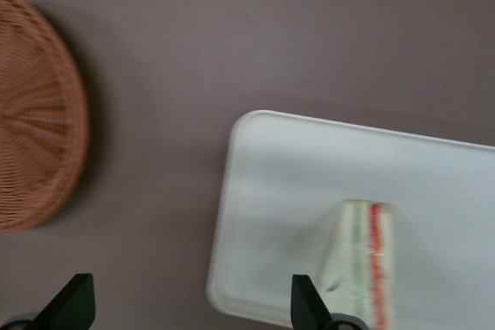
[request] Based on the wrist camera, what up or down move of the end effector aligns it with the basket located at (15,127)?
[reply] 63 mm up
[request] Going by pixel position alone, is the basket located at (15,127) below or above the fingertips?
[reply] above
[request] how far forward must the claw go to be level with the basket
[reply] 274 mm
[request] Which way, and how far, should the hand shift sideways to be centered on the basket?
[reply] 246 mm to the left
